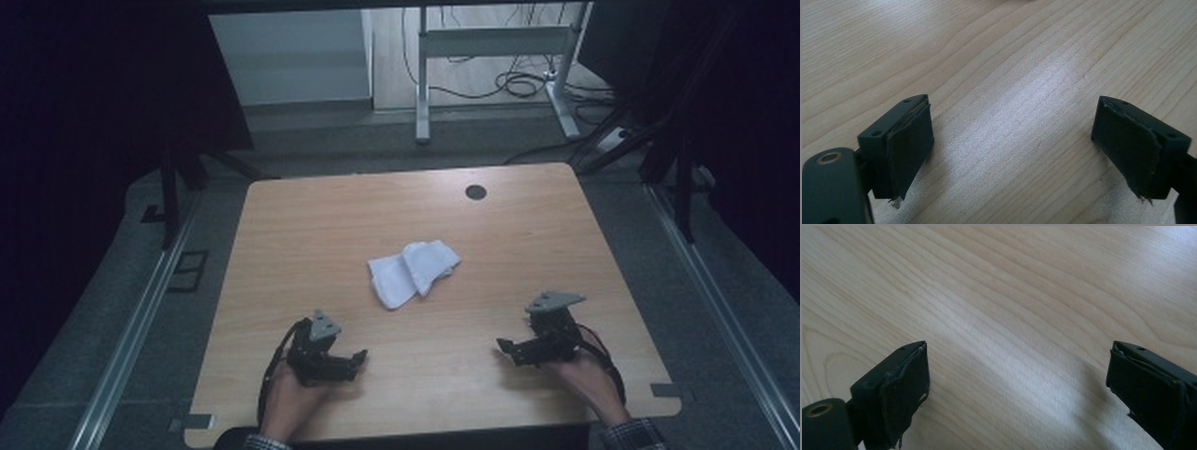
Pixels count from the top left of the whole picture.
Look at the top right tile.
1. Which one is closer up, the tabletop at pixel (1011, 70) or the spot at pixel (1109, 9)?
tabletop at pixel (1011, 70)
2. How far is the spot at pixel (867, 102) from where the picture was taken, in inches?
4.3
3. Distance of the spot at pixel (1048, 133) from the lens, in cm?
10.5
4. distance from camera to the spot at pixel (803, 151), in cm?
9.7
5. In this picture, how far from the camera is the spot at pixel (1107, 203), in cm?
9.1
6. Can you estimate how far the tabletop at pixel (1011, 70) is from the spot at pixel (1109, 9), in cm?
8.8
